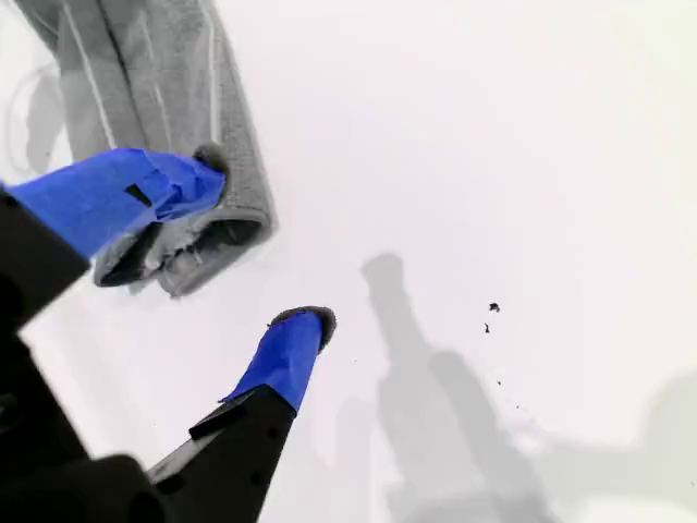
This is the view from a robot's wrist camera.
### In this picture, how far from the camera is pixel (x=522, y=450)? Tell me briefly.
The photo places pixel (x=522, y=450) at a depth of 0.180m.

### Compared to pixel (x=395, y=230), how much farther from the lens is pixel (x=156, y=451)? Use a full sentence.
The additional distance from the camera to pixel (x=156, y=451), beyond pixel (x=395, y=230), is 0.091m.

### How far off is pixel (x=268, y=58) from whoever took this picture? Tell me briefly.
In this image, the depth of pixel (x=268, y=58) is roughly 0.245m.

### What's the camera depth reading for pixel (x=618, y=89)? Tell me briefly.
The z-distance from the camera to pixel (x=618, y=89) is 0.168m.

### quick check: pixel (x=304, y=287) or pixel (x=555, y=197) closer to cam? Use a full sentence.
Comparing how far pixel (x=304, y=287) and pixel (x=555, y=197) are from the camera, the nearer is pixel (x=555, y=197).

